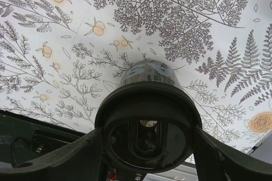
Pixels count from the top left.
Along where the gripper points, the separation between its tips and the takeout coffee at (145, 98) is 8 mm.
